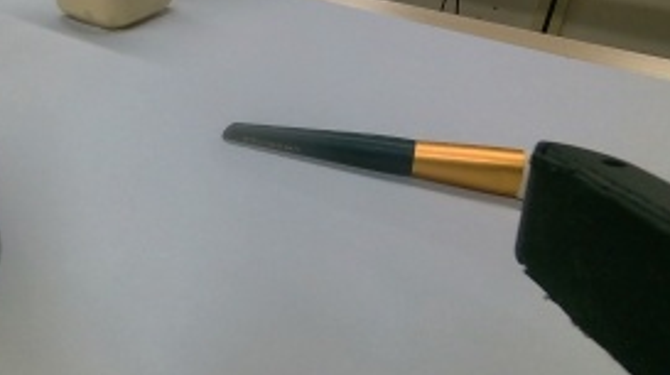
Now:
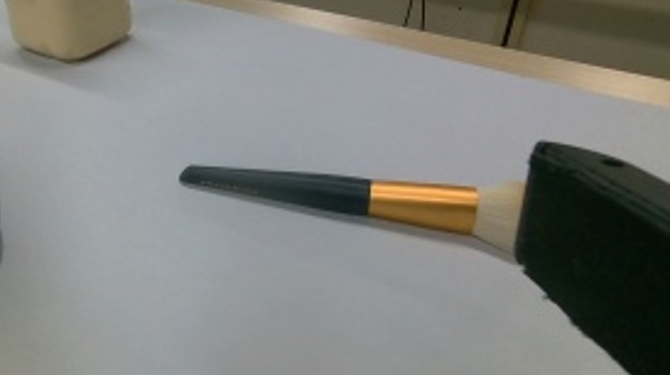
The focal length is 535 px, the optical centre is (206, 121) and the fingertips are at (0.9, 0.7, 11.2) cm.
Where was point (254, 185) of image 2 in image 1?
[297, 143]
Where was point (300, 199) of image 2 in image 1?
[343, 158]
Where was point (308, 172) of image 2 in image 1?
[352, 132]
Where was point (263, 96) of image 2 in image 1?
[304, 65]
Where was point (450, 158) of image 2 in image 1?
[492, 127]
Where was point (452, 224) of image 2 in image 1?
[497, 185]
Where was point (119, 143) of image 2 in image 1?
[160, 102]
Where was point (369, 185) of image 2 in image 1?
[413, 145]
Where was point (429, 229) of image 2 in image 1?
[473, 190]
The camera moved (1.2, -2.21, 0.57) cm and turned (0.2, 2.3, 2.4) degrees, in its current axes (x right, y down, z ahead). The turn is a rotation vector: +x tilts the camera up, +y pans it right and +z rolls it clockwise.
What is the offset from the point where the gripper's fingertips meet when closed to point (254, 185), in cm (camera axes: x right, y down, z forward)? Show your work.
Match in image 1: (297, 143)
Lens distortion: small
Without the rotation = (297, 143) rotated by (-0.2, -2.3, -2.4) degrees = (276, 141)
Parallax in y = 141 - 185 = -44 px
Pixels from centre = 141 - 121 = 20 px
Depth = (focal length * move down - pixels from centre * move ahead) / parallax = (535 * (-2.21) - 20 * 0.57) / (-44) = (-1182.35 - 11.4) / (-44) = -1193.75 / (-44) = 27.1 cm
Right of the camera = (x - centre x) * depth / focal length = (254 - 206) * 27.1 / 535 = 2.4 cm
Down from the camera = (y - centre y) * depth / focal length = (185 - 121) * 27.1 / 535 = 3.2 cm
Offset = (right, down, depth) - fingertips = (2.4, 3.2, 27.1) - (0.9, 0.7, 11.2) = (1.5, 2.5, 15.9) cm
Between the fingers? no
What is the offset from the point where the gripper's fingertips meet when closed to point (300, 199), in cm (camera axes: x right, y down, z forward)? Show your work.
Match in image 1: (343, 158)
Lens distortion: small
Without the rotation = (343, 158) rotated by (-0.2, -2.3, -2.4) degrees = (322, 154)
Parallax in y = 154 - 199 = -45 px
Pixels from centre = 154 - 121 = 33 px
Depth = (focal length * move down - pixels from centre * move ahead) / parallax = (535 * (-2.21) - 33 * 0.57) / (-45) = (-1182.35 - 18.81) / (-45) = -1201.16 / (-45) = 26.7 cm
Right of the camera = (x - centre x) * depth / focal length = (300 - 206) * 26.7 / 535 = 4.7 cm
Down from the camera = (y - centre y) * depth / focal length = (199 - 121) * 26.7 / 535 = 3.9 cm
Offset = (right, down, depth) - fingertips = (4.7, 3.9, 26.7) - (0.9, 0.7, 11.2) = (3.8, 3.2, 15.5) cm
Between the fingers? no
